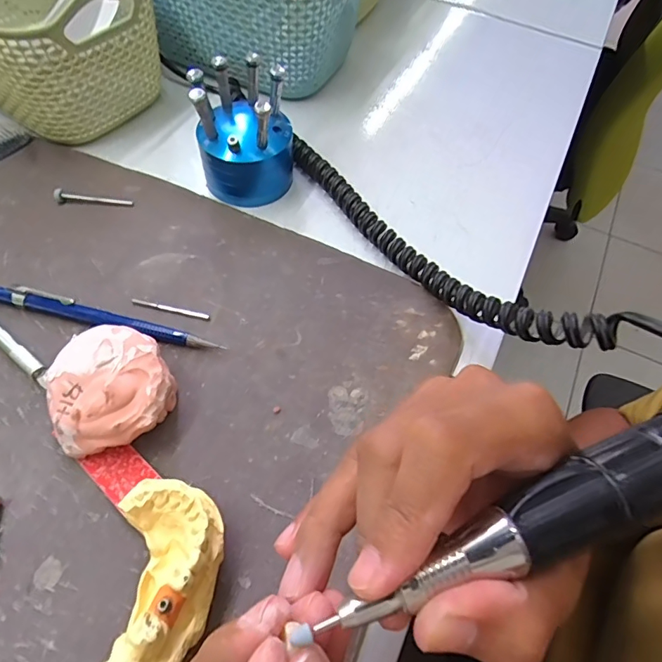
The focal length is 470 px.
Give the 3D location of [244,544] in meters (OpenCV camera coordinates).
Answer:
(-0.037, 0.091, 0.200)

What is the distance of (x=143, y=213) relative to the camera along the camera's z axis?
29.2cm

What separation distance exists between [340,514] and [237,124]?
0.252 metres

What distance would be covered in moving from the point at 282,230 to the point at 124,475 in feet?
0.535

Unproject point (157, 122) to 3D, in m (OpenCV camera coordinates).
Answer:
(-0.128, -0.154, 0.346)

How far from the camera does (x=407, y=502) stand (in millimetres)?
124

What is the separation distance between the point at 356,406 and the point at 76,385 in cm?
13.0

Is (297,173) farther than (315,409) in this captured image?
Yes

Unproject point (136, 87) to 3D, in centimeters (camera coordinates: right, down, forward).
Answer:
(-13.5, -16.9, 32.6)

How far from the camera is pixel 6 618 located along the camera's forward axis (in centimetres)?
18.0

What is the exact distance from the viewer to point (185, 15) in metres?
0.335

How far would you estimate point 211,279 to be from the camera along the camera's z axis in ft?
0.889

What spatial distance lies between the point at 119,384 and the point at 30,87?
205mm

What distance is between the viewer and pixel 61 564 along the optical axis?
191 millimetres

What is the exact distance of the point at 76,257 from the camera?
27.2 cm

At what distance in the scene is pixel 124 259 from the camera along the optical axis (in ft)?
0.896

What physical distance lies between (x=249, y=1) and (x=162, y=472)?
29.5cm

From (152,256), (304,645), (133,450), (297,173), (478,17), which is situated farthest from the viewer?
(478,17)

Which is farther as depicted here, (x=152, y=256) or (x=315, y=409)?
(x=152, y=256)

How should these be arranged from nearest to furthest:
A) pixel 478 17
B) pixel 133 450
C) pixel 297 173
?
pixel 133 450 < pixel 297 173 < pixel 478 17

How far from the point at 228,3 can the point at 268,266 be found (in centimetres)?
18.6

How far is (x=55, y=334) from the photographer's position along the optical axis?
0.245 m

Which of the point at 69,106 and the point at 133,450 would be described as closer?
the point at 133,450
